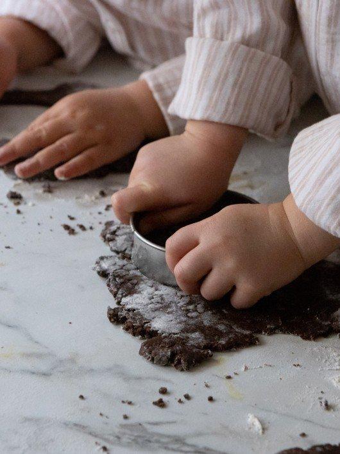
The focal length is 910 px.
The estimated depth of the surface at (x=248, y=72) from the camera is 579 mm.
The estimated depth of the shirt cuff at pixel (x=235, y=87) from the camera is 579 mm.
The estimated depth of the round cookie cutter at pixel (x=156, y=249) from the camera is 518 mm.
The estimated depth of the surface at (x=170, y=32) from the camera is 735 mm.
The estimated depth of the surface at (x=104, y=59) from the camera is 809 mm.
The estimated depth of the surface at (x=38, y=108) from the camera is 714 mm.
